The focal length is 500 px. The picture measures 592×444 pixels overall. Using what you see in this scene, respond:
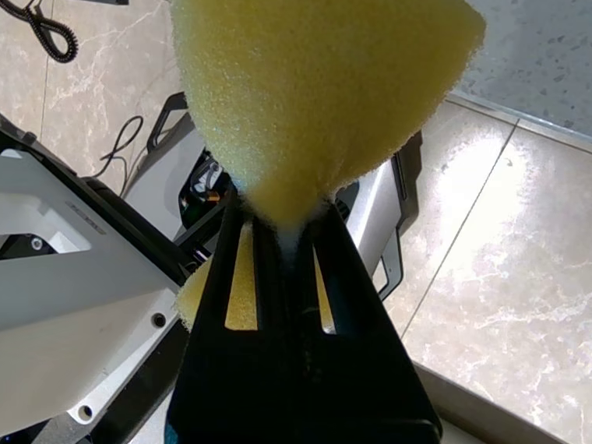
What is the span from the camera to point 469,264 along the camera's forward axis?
46.19 inches

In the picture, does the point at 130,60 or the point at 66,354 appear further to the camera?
the point at 130,60

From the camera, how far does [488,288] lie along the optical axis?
117.8 cm

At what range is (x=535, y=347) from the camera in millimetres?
1187

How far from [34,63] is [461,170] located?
3.963 ft

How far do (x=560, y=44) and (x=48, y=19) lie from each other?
146.1 cm

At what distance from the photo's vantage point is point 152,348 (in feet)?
1.225

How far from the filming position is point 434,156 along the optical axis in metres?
1.125

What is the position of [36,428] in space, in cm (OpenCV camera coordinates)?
(-21.0, 16.7, 38.8)

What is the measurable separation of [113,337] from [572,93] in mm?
295

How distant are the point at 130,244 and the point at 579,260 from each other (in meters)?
0.999

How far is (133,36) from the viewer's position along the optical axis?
4.121 feet

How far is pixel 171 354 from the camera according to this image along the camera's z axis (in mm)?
372

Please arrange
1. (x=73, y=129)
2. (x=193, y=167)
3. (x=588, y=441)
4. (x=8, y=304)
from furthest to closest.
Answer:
(x=73, y=129), (x=588, y=441), (x=193, y=167), (x=8, y=304)

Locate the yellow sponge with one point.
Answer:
(312, 59)

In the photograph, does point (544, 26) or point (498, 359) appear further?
point (498, 359)

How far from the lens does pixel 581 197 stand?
106.5cm

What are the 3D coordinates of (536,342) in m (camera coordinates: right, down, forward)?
(0.514, 0.260, 1.183)
